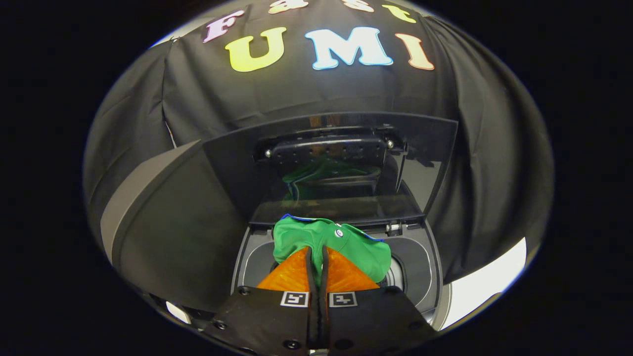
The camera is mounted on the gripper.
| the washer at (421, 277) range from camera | 0.18 m. |
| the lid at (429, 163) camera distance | 0.19 m. |
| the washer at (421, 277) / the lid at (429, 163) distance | 0.21 m. |
